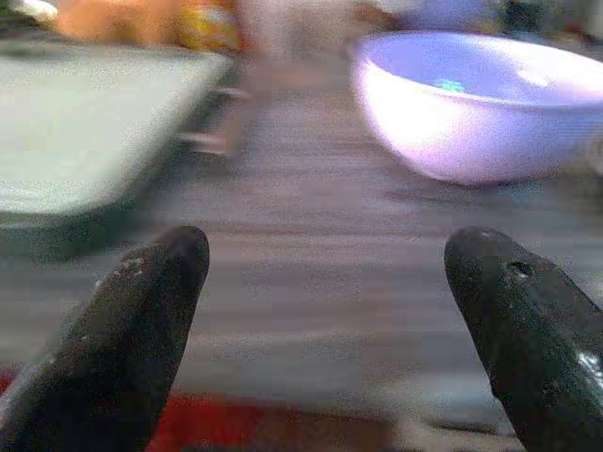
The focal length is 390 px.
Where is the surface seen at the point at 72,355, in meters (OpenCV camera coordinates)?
(-0.035, 0.019, 0.056)

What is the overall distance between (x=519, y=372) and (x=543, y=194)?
19.2 cm

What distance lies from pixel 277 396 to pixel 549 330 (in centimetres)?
9.4

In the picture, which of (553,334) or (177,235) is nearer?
(553,334)

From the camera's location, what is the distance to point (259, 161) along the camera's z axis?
0.246 meters

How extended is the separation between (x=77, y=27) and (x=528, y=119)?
0.479 metres

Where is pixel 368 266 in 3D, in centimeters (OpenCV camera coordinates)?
(2.7, 1.7, 17.2)

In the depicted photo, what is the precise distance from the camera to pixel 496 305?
0.075 meters

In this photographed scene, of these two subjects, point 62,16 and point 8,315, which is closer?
point 8,315

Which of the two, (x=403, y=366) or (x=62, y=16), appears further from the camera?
(x=62, y=16)

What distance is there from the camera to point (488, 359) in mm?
79

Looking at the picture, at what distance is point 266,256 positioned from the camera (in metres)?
0.175

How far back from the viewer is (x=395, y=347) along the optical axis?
0.140 metres

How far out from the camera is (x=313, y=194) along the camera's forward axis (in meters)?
0.218

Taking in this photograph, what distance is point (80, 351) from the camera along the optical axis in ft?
0.186

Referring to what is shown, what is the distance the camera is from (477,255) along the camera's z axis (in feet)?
0.284
